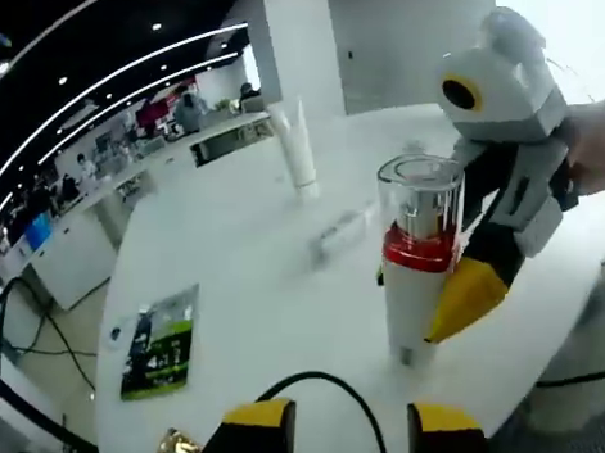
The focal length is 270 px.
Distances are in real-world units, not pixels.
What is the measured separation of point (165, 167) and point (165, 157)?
90mm

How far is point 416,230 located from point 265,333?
0.197 metres

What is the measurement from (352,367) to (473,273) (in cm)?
14.1

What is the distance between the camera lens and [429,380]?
0.171 metres

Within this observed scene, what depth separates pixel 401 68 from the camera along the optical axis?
2537 mm

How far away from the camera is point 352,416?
0.165 meters

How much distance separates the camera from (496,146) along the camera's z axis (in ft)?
0.468

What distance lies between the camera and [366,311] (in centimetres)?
25.0

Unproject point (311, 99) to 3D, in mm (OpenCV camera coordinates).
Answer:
(38, -1317, 2592)

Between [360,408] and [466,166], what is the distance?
0.195 meters

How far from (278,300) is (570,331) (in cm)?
31.9

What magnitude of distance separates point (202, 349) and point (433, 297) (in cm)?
24.3

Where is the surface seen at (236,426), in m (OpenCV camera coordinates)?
(-0.027, 0.067, 0.074)

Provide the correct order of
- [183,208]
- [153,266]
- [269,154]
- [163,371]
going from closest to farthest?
[163,371], [153,266], [183,208], [269,154]

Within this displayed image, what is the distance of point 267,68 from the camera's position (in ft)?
8.128

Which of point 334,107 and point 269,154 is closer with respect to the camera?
point 269,154

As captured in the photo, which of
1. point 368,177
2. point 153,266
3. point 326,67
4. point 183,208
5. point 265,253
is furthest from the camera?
point 326,67

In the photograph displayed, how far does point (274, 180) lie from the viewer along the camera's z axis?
63.3cm

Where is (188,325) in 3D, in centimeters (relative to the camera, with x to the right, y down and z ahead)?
(-14.5, 11.2, 29.7)

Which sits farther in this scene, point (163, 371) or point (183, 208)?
point (183, 208)

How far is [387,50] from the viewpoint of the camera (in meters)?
2.552

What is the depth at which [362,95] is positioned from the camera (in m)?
3.174

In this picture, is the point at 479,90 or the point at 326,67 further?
the point at 326,67
